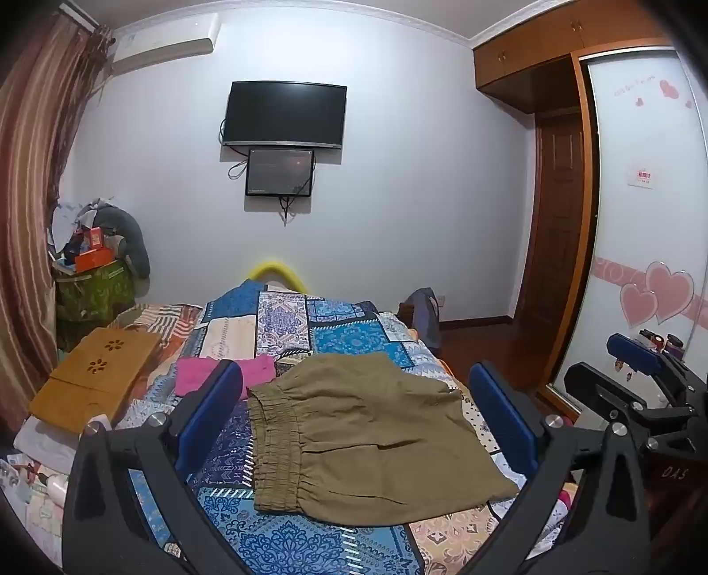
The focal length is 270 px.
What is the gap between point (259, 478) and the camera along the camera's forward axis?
25.6 centimetres

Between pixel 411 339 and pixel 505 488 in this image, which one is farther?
pixel 411 339

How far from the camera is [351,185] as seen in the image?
166.1cm

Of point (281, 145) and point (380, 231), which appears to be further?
point (380, 231)

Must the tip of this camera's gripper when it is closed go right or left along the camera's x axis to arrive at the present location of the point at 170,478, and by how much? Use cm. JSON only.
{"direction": "left", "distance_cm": 4.6}

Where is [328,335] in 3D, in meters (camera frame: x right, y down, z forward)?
(-0.080, 0.155, 0.818)

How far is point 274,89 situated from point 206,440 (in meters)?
1.794

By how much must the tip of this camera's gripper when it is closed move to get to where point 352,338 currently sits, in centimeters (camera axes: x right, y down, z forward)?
(-0.7, 11.9, 65.3)

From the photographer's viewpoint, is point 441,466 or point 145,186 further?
point 145,186

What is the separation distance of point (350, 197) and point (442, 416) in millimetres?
1482

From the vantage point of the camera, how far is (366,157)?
5.340 ft

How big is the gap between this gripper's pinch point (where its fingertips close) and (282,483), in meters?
0.253

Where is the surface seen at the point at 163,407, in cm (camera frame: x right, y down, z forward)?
(-39.1, 24.9, 41.0)

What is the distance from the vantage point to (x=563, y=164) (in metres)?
1.568

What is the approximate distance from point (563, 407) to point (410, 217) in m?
1.575

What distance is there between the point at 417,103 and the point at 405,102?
0.095 meters

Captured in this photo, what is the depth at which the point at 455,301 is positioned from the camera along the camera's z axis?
2.157 metres

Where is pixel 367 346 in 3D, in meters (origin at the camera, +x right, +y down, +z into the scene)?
(0.034, 0.173, 0.749)

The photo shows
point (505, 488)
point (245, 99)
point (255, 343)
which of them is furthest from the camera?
point (245, 99)

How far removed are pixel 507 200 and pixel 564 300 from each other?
97.7 cm

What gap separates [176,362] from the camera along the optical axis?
62.3 cm

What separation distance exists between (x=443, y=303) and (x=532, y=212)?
1.201 m

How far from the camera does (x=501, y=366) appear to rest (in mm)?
1649

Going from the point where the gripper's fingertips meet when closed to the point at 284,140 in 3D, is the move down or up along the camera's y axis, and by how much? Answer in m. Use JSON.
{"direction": "up", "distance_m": 0.891}

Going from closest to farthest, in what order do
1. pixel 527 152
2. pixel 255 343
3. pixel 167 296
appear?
1. pixel 255 343
2. pixel 167 296
3. pixel 527 152

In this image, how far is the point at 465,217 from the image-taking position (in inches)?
76.48

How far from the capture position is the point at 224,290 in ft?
5.379
